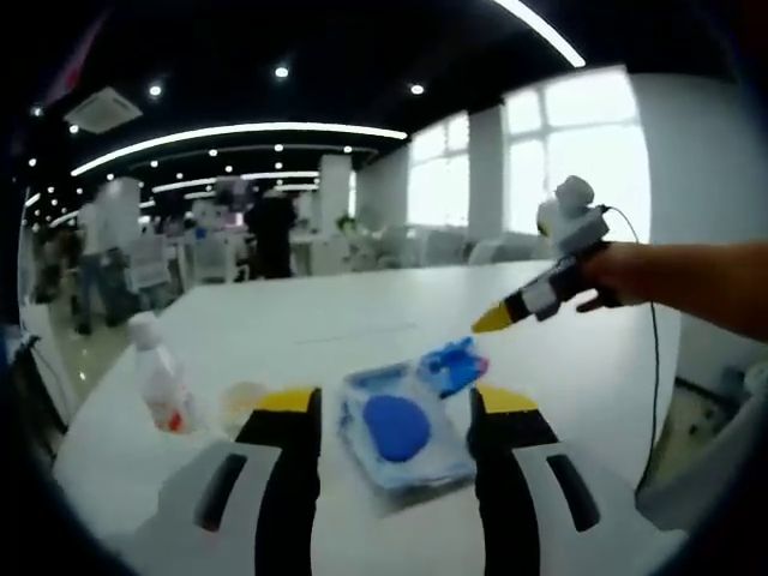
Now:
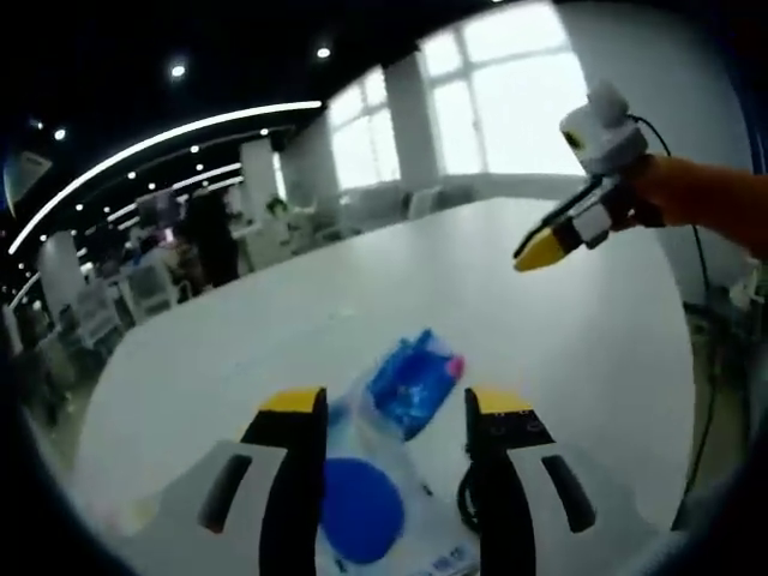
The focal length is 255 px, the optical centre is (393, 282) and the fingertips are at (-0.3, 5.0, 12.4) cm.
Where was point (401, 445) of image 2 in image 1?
[438, 397]
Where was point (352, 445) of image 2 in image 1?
[405, 391]
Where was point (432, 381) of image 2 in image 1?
[464, 368]
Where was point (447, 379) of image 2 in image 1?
[474, 371]
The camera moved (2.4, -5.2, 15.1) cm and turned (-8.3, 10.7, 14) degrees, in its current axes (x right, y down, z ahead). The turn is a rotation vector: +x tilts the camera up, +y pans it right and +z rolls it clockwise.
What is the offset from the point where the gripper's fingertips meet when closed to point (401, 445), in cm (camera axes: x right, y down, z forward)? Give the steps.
Same point in image 1: (438, 397)
Lens distortion: too large to triangulate
Estimated depth ≈ 20.2 cm
Right of the camera ≈ 0.7 cm
Down from the camera ≈ 15.3 cm
From the fingertips = (right, down, depth) − fingertips = (0.7, 15.3, 20.2) − (-0.3, 5.0, 12.4) = (1.0, 10.3, 7.8) cm
Would closing now pinch that exact spot? no
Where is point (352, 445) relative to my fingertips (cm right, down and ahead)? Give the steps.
Same point in image 1: (405, 391)
Lens distortion: too large to triangulate
Estimated depth ≈ 20.8 cm
Right of the camera ≈ -4.0 cm
Down from the camera ≈ 15.9 cm
From the fingertips = (right, down, depth) − fingertips = (-4.0, 15.9, 20.8) − (-0.3, 5.0, 12.4) = (-3.7, 10.9, 8.4) cm
Would closing now pinch that exact spot? no
